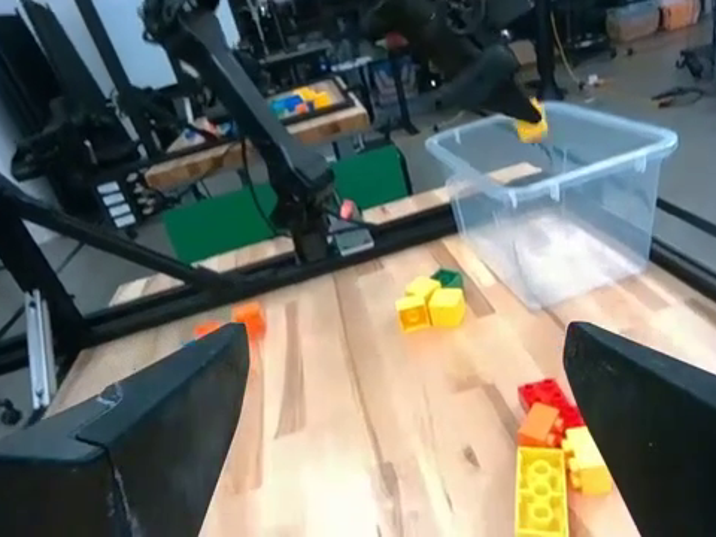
A laser rangefinder at the camera fires one pulse that strikes both the yellow cube near column 445, row 305 and the yellow block near column 548, row 484. Does the reflection off the yellow cube near column 445, row 305 come back earlier?
no
If the lens is focused on the yellow cube near column 445, row 305, should I tell the photographer to turn the focus nearer or farther to sharpen the yellow block near column 548, row 484?
nearer
Scanning upward from the bottom edge of the image, which of the yellow cube near column 445, row 305 or the yellow block near column 548, row 484 do you hit last?
the yellow cube
